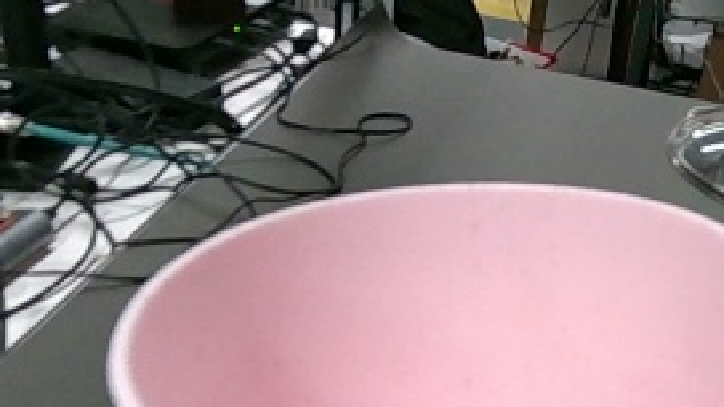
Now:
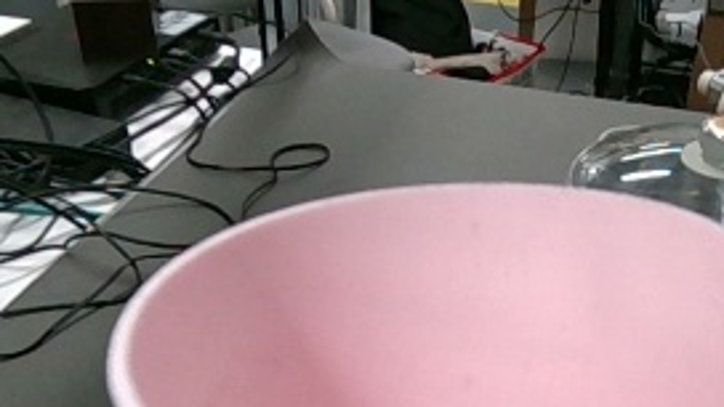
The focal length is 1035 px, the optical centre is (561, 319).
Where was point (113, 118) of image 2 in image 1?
[204, 77]
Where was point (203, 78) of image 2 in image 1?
[286, 47]
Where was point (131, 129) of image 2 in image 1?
[224, 88]
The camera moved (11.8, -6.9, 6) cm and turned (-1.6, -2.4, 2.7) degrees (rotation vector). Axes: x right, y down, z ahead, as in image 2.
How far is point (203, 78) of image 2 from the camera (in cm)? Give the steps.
Match in image 1: (286, 47)
Lens distortion: small
With the camera's turn undone = (286, 47) rotated by (1.6, 2.4, -2.7) degrees = (317, 31)
Shift in x = 317 − 203 = 114 px
Pixels from centre = 317 − 561 = -244 px
Depth = (focal length × move right − pixels from centre × move ahead) ÷ shift = (1035 × 11.8 − (-244) × 6) ÷ 114 = (12213 − (-1464)) ÷ 114 = 13677 ÷ 114 = 120.0 cm
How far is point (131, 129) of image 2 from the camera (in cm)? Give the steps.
Match in image 1: (224, 88)
Lens distortion: small
With the camera's turn undone = (224, 88) rotated by (1.6, 2.4, -2.7) degrees = (258, 76)
Shift in x = 258 − 131 = 127 px
Pixels from centre = 258 − 561 = -303 px
Depth = (focal length × move right − pixels from centre × move ahead) ÷ shift = (1035 × 11.8 − (-303) × 6) ÷ 127 = (12213 − (-1818)) ÷ 127 = 14031 ÷ 127 = 110.5 cm
